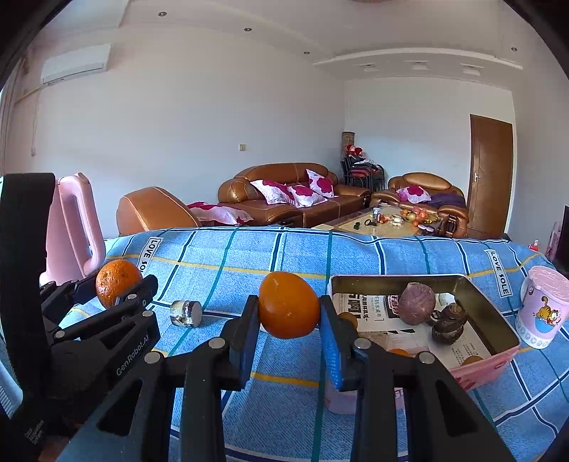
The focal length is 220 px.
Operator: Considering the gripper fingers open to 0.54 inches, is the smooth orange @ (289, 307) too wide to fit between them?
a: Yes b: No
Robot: a: Yes
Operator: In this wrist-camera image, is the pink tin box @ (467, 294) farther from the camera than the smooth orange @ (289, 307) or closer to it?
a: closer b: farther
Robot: b: farther
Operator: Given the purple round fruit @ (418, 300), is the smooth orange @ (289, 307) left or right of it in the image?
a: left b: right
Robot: a: left
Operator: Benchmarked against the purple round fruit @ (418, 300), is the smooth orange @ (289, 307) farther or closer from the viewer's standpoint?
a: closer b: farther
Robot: a: closer
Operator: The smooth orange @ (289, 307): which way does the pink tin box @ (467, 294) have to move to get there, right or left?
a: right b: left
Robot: b: left
